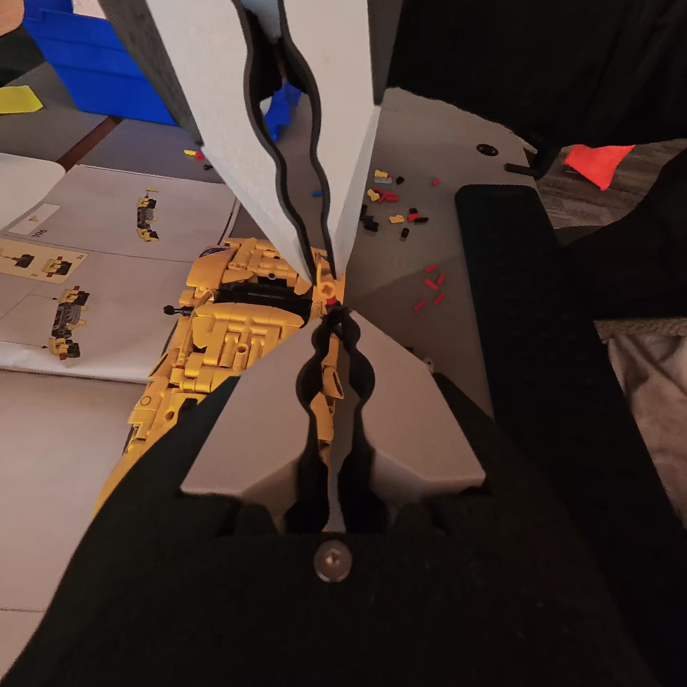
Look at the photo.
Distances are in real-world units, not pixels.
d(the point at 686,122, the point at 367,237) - 26.8 cm
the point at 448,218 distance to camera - 39.0 cm
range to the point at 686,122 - 24.8 cm
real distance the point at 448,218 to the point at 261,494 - 40.4 cm
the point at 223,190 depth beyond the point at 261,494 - 29.8 cm
